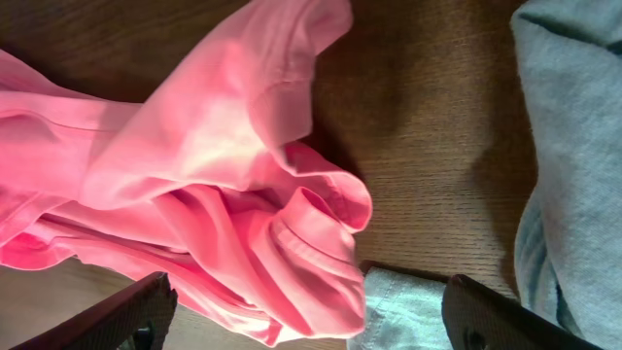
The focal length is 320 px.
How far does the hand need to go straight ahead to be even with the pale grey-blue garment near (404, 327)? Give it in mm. 47 mm
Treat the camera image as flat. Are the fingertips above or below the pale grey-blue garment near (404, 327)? above
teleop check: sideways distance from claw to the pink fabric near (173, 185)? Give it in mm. left 65 mm
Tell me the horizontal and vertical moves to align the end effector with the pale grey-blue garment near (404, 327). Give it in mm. right 51 mm, then down 73 mm
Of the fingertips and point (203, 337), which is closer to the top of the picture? the fingertips
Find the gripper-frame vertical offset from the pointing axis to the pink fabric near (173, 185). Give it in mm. up 4 mm
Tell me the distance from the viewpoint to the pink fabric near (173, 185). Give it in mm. 150 mm
